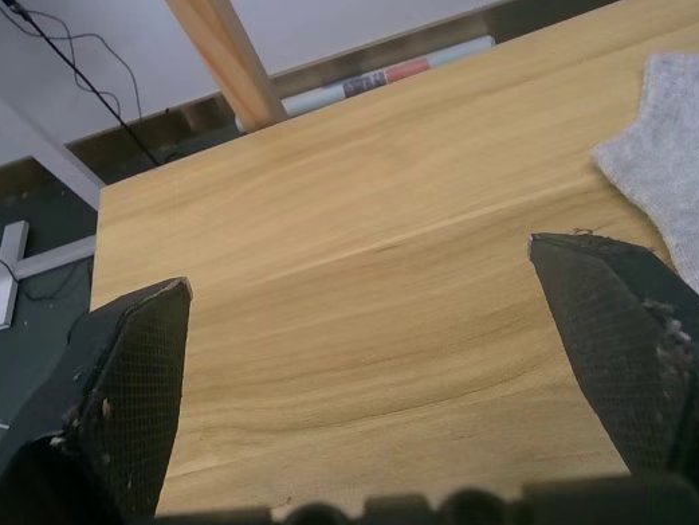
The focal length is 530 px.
### Estimate depth: the surface at column 207, row 58. [inches] No need to be exact. Write numbers in words.
eleven inches

### If I'm looking through this camera, how far away is the surface at column 388, row 384? [inches] No need to be exact. Write numbers in words.
nine inches

### If I'm looking through this camera, how far away is the surface at column 652, row 113? [inches] No need to be exact. Write numbers in words.
ten inches

